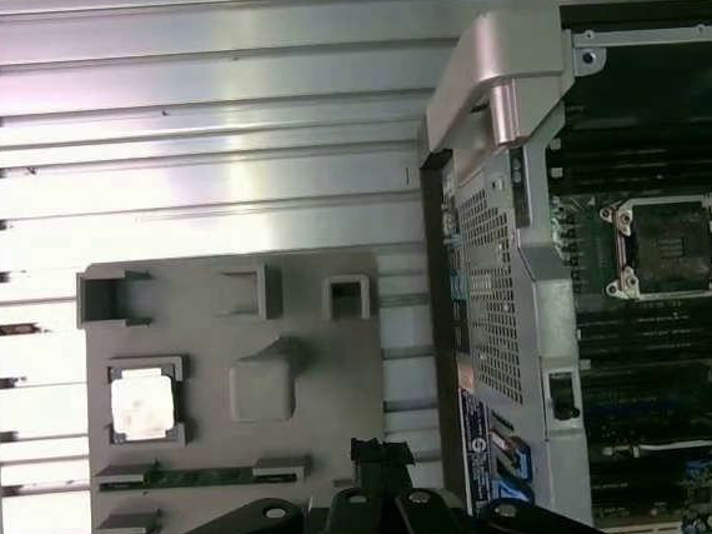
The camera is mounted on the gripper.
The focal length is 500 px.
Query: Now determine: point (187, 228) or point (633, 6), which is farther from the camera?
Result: point (187, 228)
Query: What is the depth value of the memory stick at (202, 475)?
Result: ~34.9 centimetres
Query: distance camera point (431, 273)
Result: ~36.1 centimetres
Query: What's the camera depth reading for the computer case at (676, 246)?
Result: ~36.5 centimetres
